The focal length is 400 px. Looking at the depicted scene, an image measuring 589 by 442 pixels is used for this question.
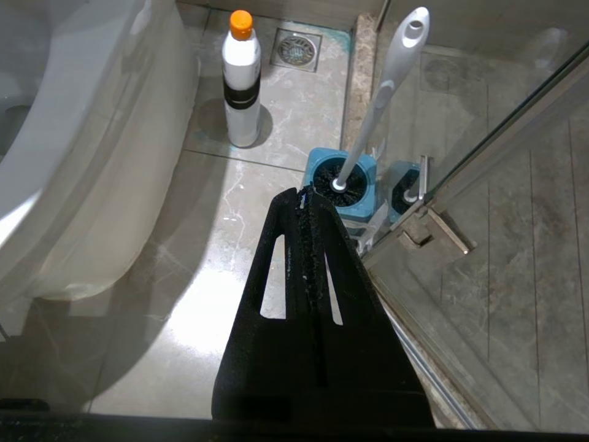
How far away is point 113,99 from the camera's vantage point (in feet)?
1.180

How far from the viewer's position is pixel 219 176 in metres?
0.743

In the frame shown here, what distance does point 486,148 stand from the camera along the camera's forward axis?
0.312 metres

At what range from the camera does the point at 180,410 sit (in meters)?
0.611

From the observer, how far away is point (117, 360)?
62.2cm

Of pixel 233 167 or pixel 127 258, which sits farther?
pixel 233 167

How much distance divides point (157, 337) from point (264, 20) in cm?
70.1

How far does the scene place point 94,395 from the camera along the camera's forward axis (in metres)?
0.602

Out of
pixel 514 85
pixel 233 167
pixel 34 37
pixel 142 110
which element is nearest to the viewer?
pixel 514 85

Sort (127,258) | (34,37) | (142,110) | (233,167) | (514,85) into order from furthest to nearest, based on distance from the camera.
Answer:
(233,167), (127,258), (142,110), (34,37), (514,85)

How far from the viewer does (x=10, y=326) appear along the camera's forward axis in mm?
616

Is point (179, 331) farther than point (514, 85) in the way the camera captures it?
Yes

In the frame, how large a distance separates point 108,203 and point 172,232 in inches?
6.80

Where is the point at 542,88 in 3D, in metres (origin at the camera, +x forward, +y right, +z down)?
(0.255, 0.151, -0.081)

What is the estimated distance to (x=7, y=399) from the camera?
58.2cm

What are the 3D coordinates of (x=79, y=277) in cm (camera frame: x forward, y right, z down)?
(55.9, -31.8, 8.3)

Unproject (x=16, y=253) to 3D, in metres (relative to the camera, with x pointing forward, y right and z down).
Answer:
(0.302, -0.225, 0.026)

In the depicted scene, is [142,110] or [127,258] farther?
[127,258]

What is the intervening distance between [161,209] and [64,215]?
35.1 centimetres

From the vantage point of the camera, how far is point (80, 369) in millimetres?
610

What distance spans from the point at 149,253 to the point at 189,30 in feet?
1.648

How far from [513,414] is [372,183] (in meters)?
0.439

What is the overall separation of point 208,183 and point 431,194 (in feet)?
1.488
